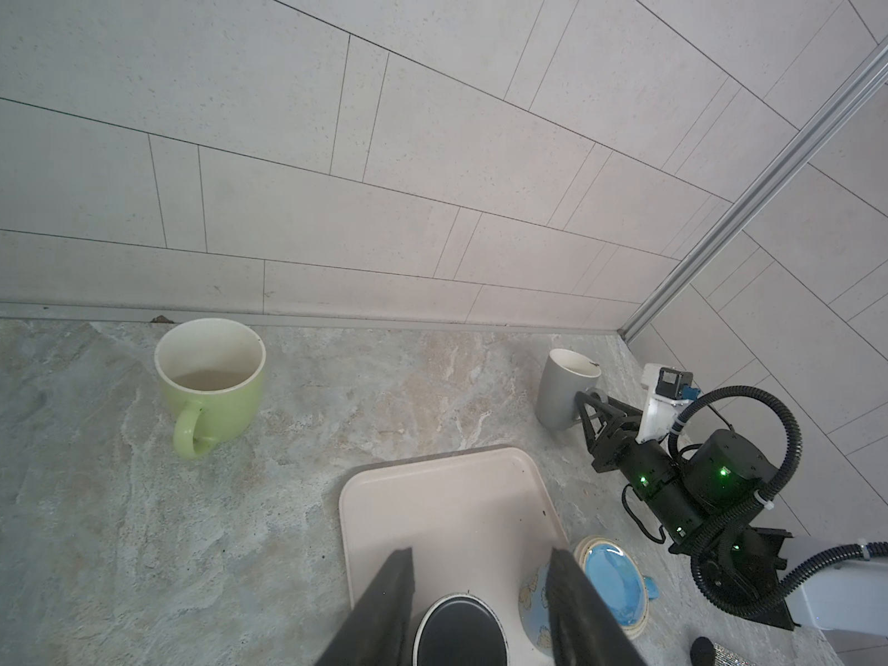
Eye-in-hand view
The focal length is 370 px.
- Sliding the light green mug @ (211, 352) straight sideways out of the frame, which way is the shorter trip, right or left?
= left
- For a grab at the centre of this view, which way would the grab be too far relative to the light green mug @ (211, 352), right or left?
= right
